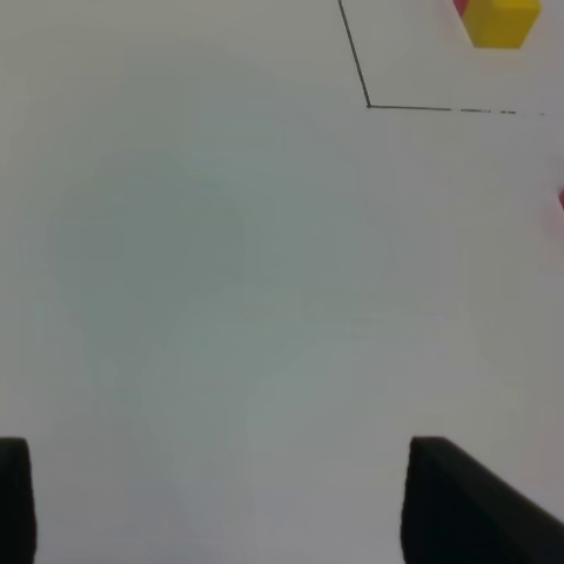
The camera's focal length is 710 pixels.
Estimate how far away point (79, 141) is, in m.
0.445
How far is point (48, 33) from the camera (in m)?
0.517
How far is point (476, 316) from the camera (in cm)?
37.2
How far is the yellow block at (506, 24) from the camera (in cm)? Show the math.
Physical size ~ 4.8 cm
Endpoints: (464, 24), (532, 24)
Size in pixels = 532 - 464 = 68 px
Distance = focal length * physical size / size in pixels = 710 * 4.8 / 68 = 50.1 cm
